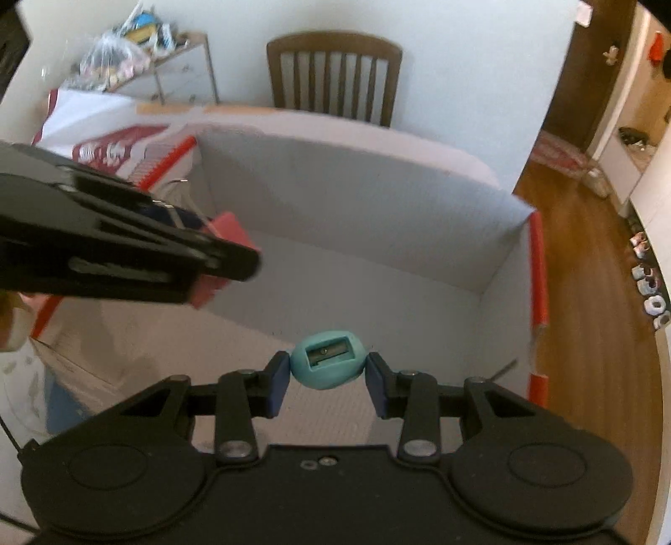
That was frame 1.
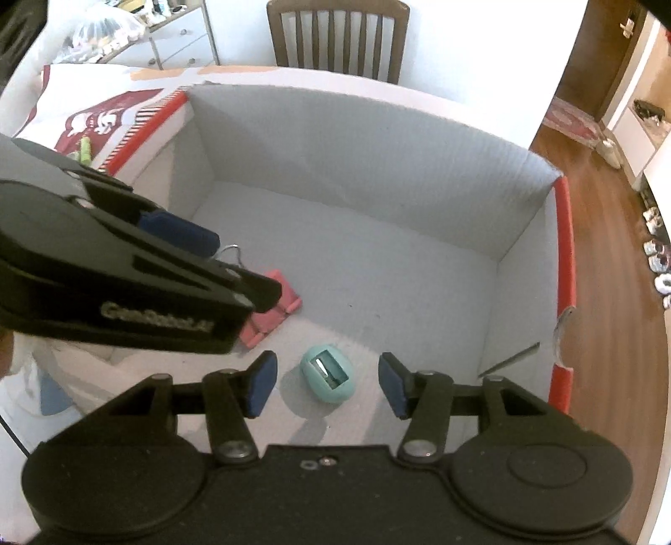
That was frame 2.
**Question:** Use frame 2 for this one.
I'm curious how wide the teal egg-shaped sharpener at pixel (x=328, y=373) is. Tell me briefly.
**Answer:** Around 2.9cm, I'd say.

